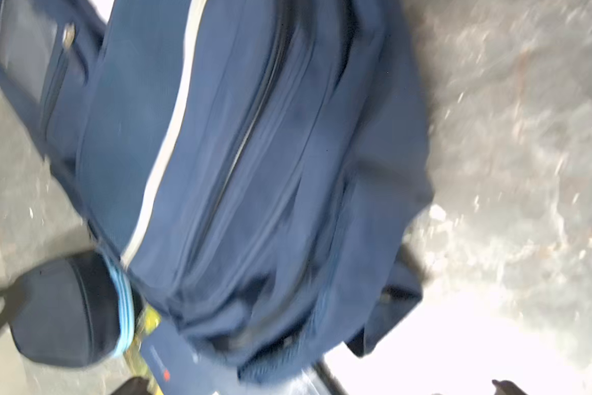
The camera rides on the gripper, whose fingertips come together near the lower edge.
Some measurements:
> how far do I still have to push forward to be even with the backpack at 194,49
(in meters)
0.138 meters
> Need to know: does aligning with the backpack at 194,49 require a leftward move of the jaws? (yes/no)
yes
